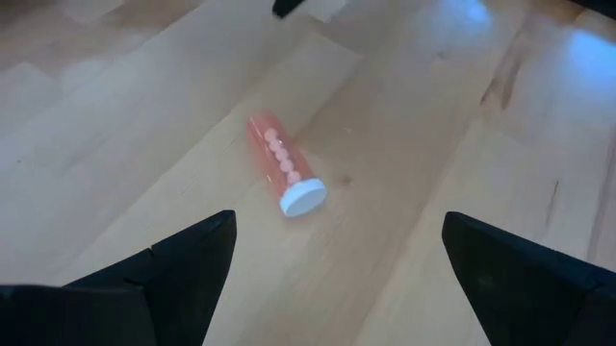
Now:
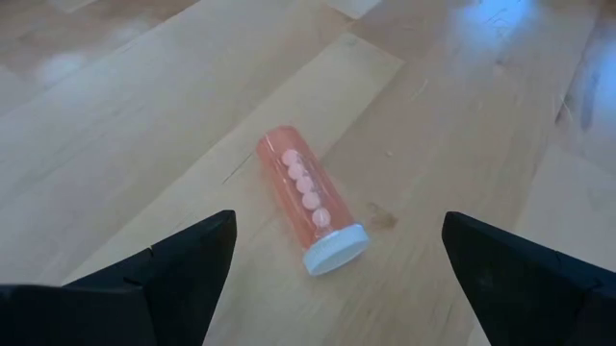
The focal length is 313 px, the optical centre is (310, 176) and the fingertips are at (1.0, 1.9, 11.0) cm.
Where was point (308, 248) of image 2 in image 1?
[282, 196]
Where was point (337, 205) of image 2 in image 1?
[304, 167]
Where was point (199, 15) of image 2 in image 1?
[194, 23]
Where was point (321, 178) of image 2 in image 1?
[294, 149]
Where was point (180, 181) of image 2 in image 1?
[184, 158]
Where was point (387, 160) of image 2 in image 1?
[346, 136]
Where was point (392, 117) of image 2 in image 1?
[351, 102]
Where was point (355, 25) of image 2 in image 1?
[323, 27]
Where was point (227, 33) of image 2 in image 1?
[218, 37]
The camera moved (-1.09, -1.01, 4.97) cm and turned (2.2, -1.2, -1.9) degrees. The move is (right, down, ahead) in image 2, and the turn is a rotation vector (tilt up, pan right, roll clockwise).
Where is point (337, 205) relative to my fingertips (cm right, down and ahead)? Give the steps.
Match in image 1: (304, 167)
Lens distortion: small
Corrected for the turn = (304, 167) rotated by (-2.2, 1.2, 1.9) degrees = (311, 179)
Disparity in x = 311 − 337 = -26 px
Pixels from centre = 311 − 310 = 1 px
Depth = (focal length × move right − pixels from centre × move ahead) ÷ disparity = (313 × (-1.09) − 1 × 4.97) ÷ (-26) = (-341.17 − 4.97) ÷ (-26) = -346.14 ÷ (-26) = 13.3 cm
Right of the camera = (x − centre x) × depth ÷ focal length = (337 − 310) × 13.3 ÷ 313 = 1.1 cm
Down from the camera = (y − centre y) × depth ÷ focal length = (205 − 176) × 13.3 ÷ 313 = 1.2 cm
From the fingertips = (right, down, depth) − fingertips = (1.1, 1.2, 13.3) − (1.0, 1.9, 11.0) = (0.1, -0.7, 2.3) cm
Would closing now pinch that exact spot? no
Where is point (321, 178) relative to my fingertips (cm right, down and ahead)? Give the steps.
Match in image 1: (294, 149)
Lens distortion: small
Corrected for the turn = (294, 149) rotated by (-2.2, 1.2, 1.9) degrees = (301, 161)
Disparity in x = 301 − 321 = -20 px
Pixels from centre = 301 − 310 = -9 px
Depth = (focal length × move right − pixels from centre × move ahead) ÷ disparity = (313 × (-1.09) − (-9) × 4.97) ÷ (-20) = (-341.17 − (-44.73)) ÷ (-20) = -296.44 ÷ (-20) = 14.8 cm
Right of the camera = (x − centre x) × depth ÷ focal length = (321 − 310) × 14.8 ÷ 313 = 0.5 cm
Down from the camera = (y − centre y) × depth ÷ focal length = (178 − 176) × 14.8 ÷ 313 = 0.1 cm
From the fingertips = (right, down, depth) − fingertips = (0.5, 0.1, 14.8) − (1.0, 1.9, 11.0) = (-0.5, -1.8, 3.8) cm
Would closing now pinch that exact spot? no
